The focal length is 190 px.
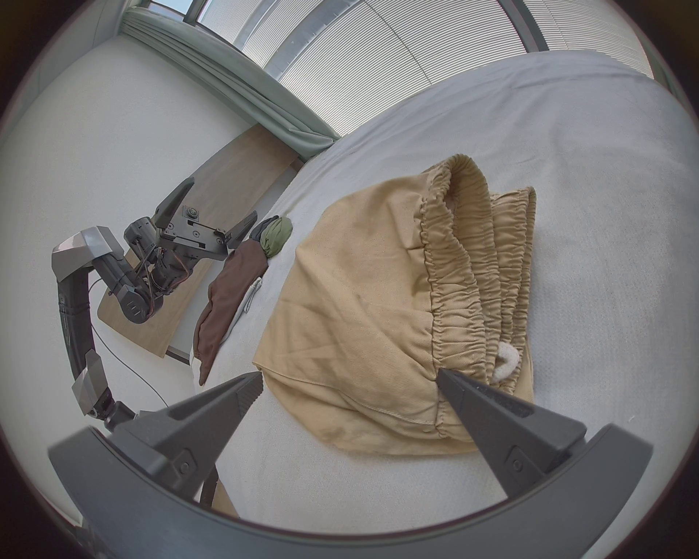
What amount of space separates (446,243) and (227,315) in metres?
0.474

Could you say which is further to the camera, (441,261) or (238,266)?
(238,266)

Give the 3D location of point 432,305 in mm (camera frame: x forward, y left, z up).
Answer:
(105, -49, -15)

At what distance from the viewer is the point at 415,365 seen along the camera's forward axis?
0.306ft

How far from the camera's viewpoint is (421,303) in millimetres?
115

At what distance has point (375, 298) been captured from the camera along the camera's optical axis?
0.446 ft

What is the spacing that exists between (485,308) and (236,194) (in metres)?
1.199

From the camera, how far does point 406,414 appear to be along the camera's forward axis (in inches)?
3.33

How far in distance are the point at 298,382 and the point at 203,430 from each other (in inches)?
3.75

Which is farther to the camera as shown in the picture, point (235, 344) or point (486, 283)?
point (235, 344)

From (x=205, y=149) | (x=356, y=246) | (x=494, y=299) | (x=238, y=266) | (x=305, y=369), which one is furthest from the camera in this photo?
(x=205, y=149)

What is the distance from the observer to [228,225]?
877 mm

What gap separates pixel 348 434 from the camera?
0.338 ft

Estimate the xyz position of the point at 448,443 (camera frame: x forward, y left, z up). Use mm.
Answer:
(74, -53, -88)

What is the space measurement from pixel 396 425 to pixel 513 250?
0.119m

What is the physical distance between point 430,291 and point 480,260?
0.035m

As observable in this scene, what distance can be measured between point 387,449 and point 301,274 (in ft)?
0.528

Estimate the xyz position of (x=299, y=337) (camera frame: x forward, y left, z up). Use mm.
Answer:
(147, 40, -47)

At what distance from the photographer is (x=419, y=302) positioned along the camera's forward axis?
0.116m

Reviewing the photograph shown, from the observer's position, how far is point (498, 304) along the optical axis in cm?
8.7

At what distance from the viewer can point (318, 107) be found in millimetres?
911

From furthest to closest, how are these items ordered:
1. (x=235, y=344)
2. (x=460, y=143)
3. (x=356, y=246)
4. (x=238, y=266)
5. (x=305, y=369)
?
1. (x=238, y=266)
2. (x=235, y=344)
3. (x=460, y=143)
4. (x=356, y=246)
5. (x=305, y=369)

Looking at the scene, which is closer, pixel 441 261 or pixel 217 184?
pixel 441 261
